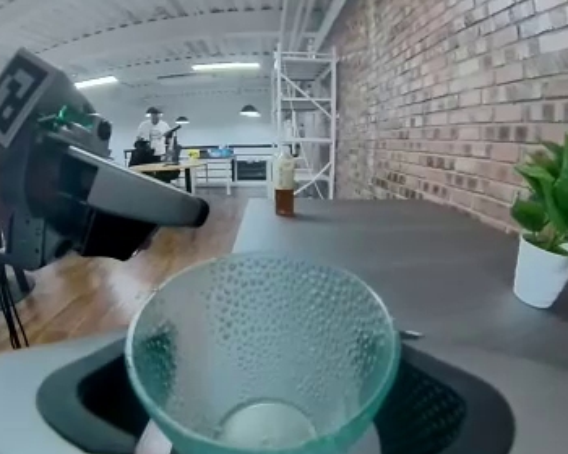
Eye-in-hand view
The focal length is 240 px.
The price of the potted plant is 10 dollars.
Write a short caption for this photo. Wet glass bowl in a robot workspace
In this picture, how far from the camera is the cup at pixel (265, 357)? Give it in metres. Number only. 0.09
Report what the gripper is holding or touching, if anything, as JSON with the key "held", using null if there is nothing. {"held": "clear greenish glass bowl"}
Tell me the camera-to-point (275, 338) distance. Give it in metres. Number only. 0.09
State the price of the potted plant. 10 dollars
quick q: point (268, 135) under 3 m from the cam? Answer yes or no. No
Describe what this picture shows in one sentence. A greenish glass bowl covered in droplets sits in front of the camera at a dark grey table with a bottle of amber liquid and a potted plant, with a robot arm on the left, a brick wall on the right and a person in the background.
